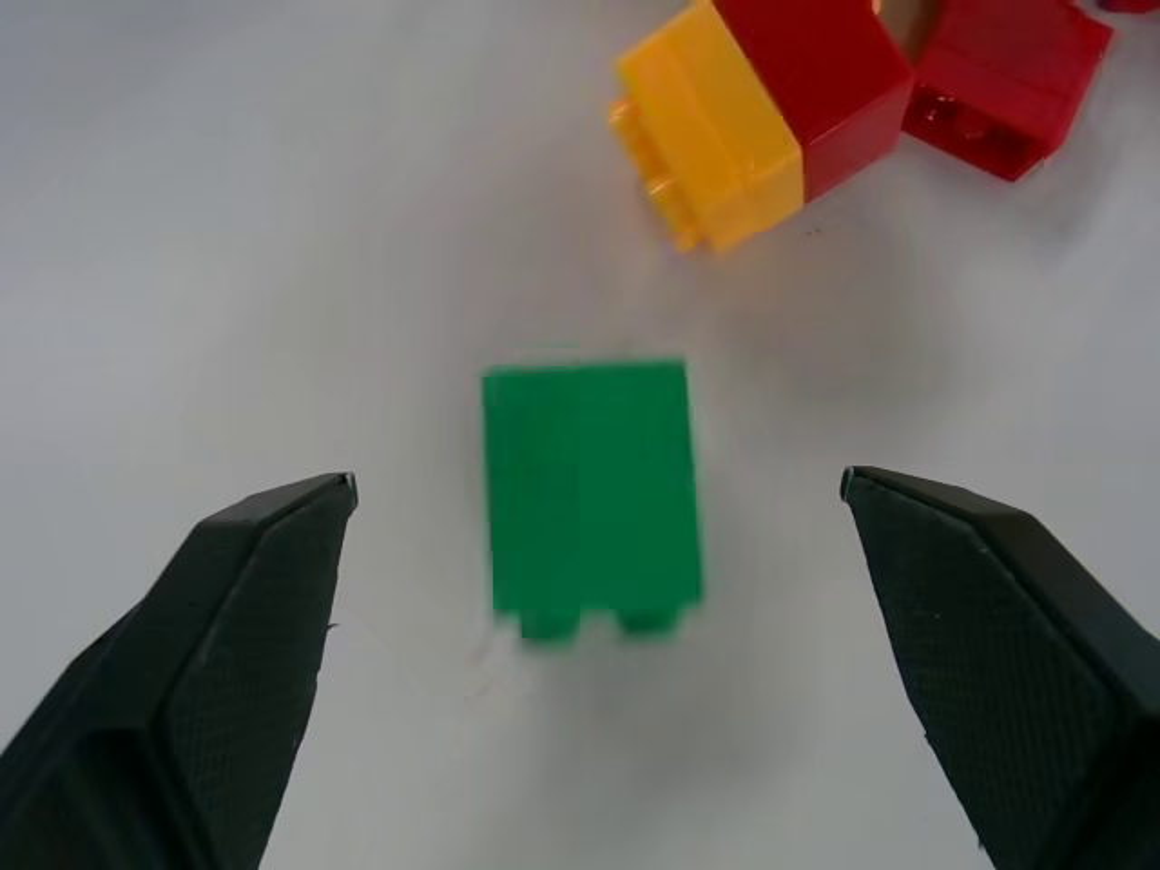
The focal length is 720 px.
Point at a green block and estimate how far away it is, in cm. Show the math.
Location: (589, 443)
Edges: (586, 364), (598, 610)
Apparent size = sqrt((598 - 586)^2 + (610 - 364)^2) = 246 px
Actual size: about 3.7 cm
Distance from the camera = focal length * actual size / apparent size = 720 * 3.7 / 246 = 10.8 cm
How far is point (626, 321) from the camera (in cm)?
14.2
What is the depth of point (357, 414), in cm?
13.9
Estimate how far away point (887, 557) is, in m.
0.09
